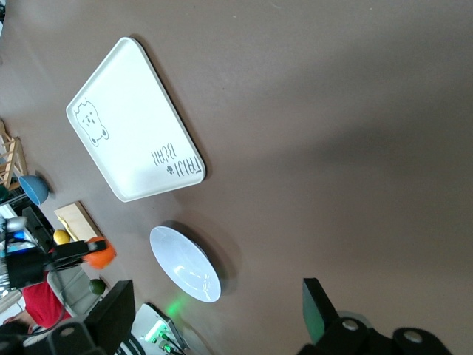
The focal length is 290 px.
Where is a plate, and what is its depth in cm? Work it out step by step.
Pixel: (182, 260)
Edges: (154, 229), (217, 299)
Apparent span = √((217 - 154)² + (299 - 229)²) = 94 px
True span ≈ 21.6 cm
Distance = focal length · true span / apparent span = 290 · 21.6 / 94 = 66.6 cm
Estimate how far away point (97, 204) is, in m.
0.904
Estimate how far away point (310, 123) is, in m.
0.342
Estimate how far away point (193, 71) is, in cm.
41.0
